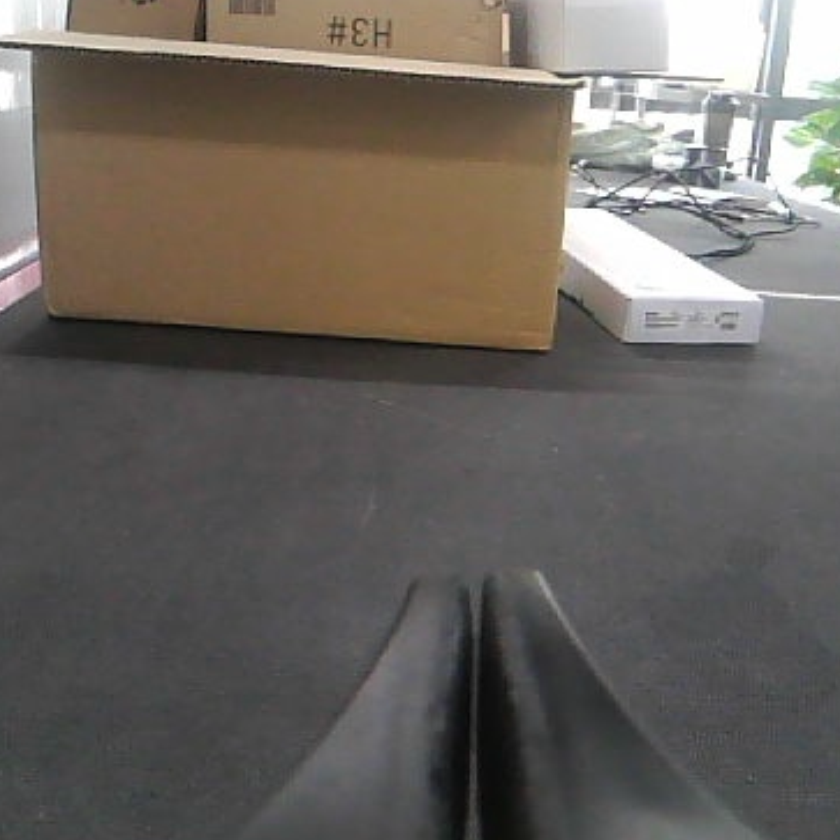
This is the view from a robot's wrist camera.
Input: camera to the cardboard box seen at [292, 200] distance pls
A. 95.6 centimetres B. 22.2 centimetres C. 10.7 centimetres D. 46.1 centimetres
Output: A
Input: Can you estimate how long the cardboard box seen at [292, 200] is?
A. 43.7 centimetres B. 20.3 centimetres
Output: A
